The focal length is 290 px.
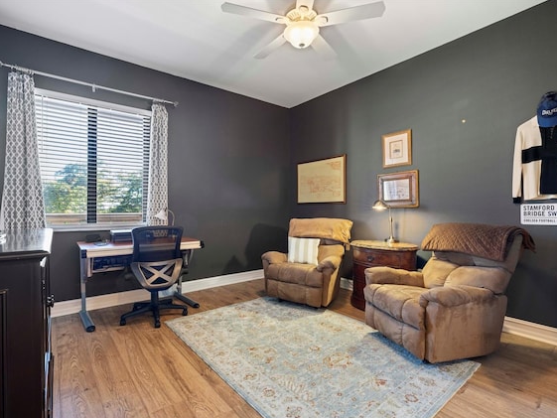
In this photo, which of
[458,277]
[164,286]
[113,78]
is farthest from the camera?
[113,78]

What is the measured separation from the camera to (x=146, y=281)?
2.74 metres

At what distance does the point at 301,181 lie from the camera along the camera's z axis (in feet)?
15.6

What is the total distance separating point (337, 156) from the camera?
422 centimetres

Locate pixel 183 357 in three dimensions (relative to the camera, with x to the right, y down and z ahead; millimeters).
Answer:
(-721, 1126, 2164)

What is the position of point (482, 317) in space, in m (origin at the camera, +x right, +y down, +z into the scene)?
(1.48, 0.79, 2.10)

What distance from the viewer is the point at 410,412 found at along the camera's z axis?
5.22ft

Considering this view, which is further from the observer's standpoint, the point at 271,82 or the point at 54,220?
the point at 271,82

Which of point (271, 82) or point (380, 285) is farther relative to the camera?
point (271, 82)

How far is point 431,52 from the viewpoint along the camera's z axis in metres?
3.18

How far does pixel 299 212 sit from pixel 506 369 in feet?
10.7

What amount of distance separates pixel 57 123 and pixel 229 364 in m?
2.98

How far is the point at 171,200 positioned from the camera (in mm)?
3713

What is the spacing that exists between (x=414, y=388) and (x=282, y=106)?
4318mm

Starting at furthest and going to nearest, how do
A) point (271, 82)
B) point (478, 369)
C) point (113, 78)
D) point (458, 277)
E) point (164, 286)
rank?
point (271, 82)
point (113, 78)
point (164, 286)
point (458, 277)
point (478, 369)

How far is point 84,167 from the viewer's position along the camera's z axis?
10.4 feet

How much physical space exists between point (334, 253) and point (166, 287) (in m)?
1.92

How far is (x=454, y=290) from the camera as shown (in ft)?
6.76

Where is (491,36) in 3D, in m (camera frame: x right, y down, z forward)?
(2.03, -1.65, 2.75)

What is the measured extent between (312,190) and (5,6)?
3.85 meters

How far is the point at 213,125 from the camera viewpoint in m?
4.11

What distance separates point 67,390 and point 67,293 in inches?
62.6
